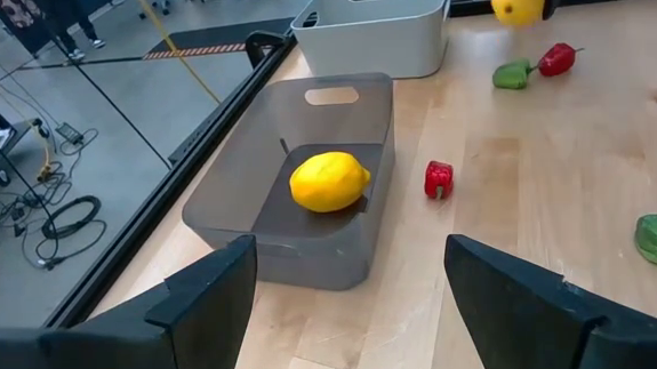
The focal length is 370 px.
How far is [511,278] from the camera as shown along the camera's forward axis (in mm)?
77

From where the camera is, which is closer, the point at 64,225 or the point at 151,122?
the point at 64,225

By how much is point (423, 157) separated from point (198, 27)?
3799 millimetres

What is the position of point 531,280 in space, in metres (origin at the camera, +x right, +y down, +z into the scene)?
(0.041, 0.019, 0.075)

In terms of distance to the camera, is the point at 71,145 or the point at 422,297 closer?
the point at 422,297

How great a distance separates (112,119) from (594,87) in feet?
9.328

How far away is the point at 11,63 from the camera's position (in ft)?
11.857

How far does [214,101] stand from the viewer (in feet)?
7.865

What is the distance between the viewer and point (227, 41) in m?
3.117

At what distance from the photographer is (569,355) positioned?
0.061m

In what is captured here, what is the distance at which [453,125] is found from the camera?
1.311 feet

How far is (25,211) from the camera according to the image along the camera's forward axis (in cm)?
198.2

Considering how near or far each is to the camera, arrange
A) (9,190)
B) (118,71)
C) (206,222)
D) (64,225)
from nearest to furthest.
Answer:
1. (206,222)
2. (64,225)
3. (9,190)
4. (118,71)

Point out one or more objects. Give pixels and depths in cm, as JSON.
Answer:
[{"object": "dark grey bin", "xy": [328, 110], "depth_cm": 39.2}]

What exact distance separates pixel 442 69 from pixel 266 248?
0.353m

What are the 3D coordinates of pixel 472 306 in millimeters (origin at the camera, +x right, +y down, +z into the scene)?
(36, 30, 92)

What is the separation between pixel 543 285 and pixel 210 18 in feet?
13.739

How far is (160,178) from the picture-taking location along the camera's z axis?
190.1cm
